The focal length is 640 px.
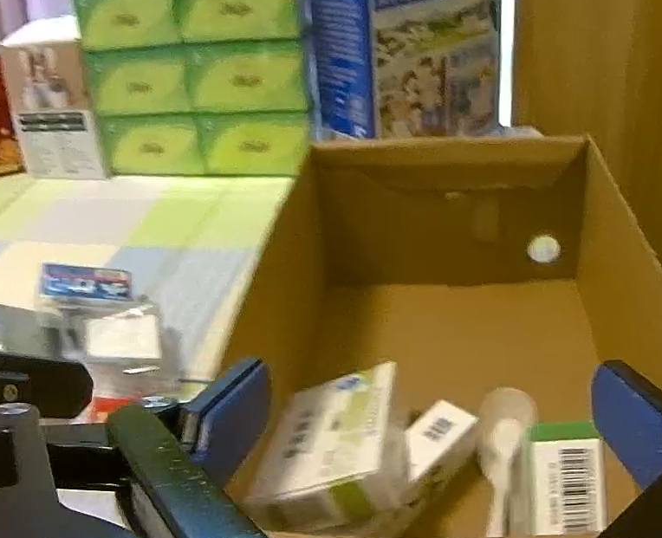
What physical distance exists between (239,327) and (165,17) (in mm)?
450

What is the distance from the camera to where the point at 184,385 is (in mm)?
466

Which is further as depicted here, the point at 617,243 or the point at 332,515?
the point at 617,243

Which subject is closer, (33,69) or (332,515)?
(332,515)

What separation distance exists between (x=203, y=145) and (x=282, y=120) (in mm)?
102

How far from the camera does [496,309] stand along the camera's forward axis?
1.616 ft

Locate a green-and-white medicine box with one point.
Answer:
(330, 439)

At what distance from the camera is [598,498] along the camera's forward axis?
0.706 feet

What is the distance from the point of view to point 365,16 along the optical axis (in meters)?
0.584

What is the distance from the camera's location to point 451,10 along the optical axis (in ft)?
2.149

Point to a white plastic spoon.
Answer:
[503, 426]

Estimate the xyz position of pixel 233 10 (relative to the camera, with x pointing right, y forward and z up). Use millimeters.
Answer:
(-105, 616, 257)

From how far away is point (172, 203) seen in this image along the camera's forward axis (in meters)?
0.701

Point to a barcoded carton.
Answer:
(564, 474)

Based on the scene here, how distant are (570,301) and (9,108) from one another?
69.6 centimetres

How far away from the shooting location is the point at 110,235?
655 mm

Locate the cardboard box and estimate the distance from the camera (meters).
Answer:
(633,240), 0.340 meters

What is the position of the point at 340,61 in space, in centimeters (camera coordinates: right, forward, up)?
(0.6, 63.5, 20.8)

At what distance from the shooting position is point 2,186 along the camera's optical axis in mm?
775

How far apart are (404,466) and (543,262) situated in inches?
9.89

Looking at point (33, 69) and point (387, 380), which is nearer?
point (387, 380)
